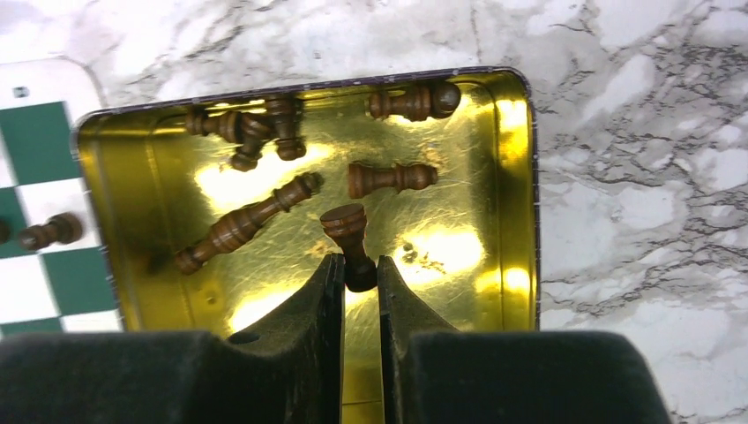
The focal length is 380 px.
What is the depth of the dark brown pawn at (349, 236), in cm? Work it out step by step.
Real size ≈ 3.3 cm
Endpoints: (339, 207), (367, 289)
Size in the image = √((367 - 339)² + (289 - 207)²) = 87 px
Depth = focal length × real size / size in the image = 380 × 3.3 / 87 = 14.4 cm
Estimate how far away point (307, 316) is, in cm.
8.5
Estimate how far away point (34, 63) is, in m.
0.18
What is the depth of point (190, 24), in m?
0.18
